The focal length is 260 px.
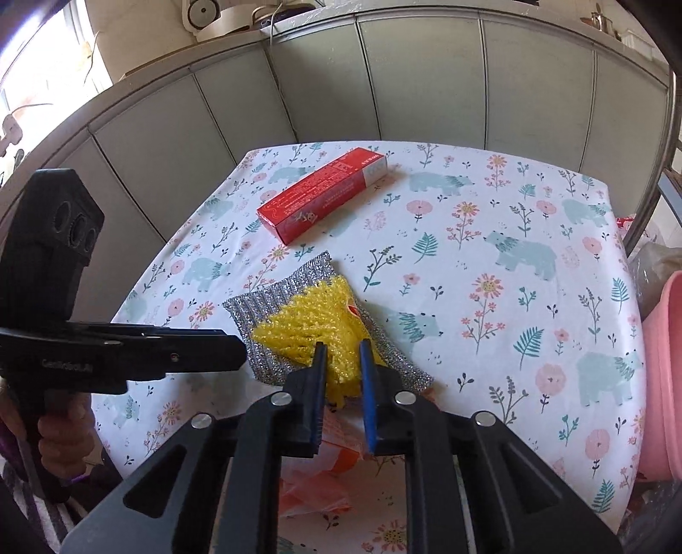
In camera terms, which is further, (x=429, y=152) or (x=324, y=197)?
(x=429, y=152)

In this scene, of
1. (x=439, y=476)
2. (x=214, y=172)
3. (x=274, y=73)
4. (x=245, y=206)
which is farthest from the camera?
(x=274, y=73)

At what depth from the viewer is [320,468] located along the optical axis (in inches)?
3.54

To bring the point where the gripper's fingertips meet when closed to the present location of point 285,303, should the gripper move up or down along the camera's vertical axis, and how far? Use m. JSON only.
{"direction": "up", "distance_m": 0.021}

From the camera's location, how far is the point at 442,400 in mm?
128

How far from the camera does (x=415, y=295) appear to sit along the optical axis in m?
0.174

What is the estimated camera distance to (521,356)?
0.422 ft

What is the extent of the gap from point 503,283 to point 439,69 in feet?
2.719

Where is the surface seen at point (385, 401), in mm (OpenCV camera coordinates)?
(15, 40, 80)

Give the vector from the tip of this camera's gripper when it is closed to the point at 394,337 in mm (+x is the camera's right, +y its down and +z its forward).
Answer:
(31, -2, 30)

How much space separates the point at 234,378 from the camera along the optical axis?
0.162 metres

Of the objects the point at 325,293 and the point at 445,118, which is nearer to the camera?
the point at 325,293

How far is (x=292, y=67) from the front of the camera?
0.738m

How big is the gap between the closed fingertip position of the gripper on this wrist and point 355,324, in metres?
0.017

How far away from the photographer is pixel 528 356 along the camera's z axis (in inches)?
5.00

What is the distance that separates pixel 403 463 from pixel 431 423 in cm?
7.1

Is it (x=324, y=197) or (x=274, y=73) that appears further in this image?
(x=274, y=73)

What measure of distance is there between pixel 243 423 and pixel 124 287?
68.8cm

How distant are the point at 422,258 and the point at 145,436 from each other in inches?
10.49

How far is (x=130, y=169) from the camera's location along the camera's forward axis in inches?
17.37

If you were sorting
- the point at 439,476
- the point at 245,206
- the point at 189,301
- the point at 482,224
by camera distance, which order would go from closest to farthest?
the point at 439,476, the point at 482,224, the point at 189,301, the point at 245,206

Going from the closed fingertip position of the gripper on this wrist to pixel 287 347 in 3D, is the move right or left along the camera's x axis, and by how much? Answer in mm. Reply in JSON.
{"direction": "left", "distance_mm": 30}

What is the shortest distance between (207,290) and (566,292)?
303 millimetres

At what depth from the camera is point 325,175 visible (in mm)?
245

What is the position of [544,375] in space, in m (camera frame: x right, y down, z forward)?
(0.123, 0.057, 0.116)

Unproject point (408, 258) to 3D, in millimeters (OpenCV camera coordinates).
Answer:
(50, -18, 194)

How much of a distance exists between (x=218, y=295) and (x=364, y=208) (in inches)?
6.12
